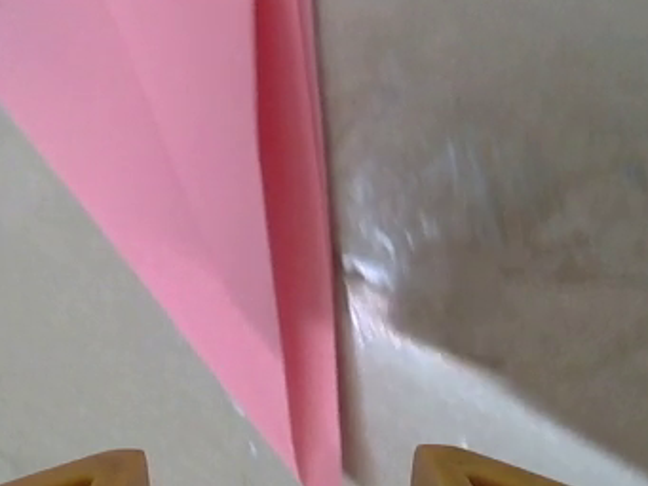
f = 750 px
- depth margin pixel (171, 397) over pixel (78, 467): 6 centimeters
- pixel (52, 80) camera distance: 14 centimeters
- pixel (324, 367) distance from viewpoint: 12 centimeters
